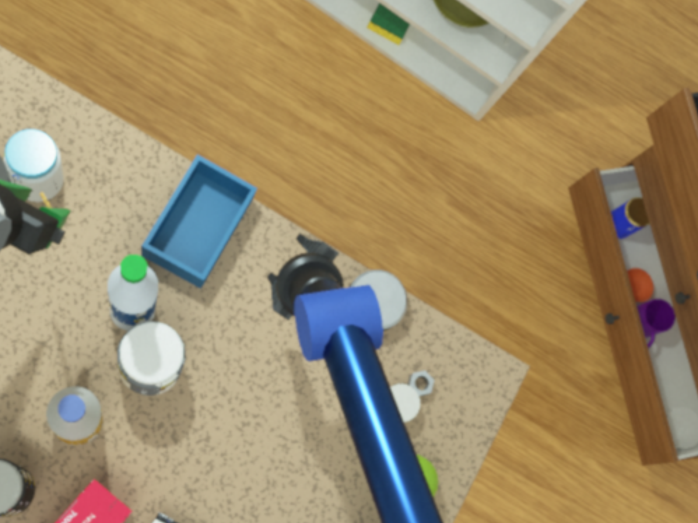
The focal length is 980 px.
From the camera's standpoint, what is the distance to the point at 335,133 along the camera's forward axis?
8.130 ft

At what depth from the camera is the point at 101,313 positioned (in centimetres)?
130.1

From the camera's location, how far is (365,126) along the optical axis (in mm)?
2502

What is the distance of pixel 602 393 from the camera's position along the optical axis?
245.9 centimetres

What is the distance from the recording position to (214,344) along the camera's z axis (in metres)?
1.324

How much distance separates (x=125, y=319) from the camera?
1.233m

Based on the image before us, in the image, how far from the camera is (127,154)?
1364mm

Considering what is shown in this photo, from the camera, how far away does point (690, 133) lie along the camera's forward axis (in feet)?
6.019

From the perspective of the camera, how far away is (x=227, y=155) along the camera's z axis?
240.0 cm

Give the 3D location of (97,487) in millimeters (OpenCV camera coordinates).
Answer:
(-305, 273, 1173)
